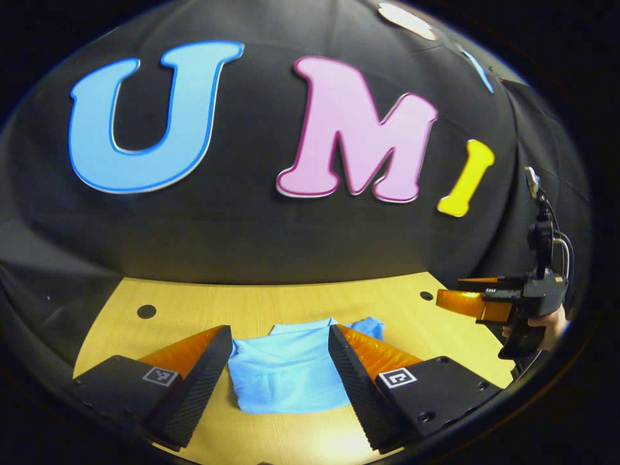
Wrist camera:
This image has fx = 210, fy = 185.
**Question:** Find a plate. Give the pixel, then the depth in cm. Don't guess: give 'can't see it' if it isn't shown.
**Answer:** can't see it

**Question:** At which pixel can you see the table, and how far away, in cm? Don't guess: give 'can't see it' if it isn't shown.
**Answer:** (283, 303), 51 cm

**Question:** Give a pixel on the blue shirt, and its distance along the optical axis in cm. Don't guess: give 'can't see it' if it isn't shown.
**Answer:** (283, 374), 29 cm

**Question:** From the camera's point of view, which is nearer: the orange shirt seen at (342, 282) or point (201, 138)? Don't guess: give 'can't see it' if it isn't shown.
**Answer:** can't see it

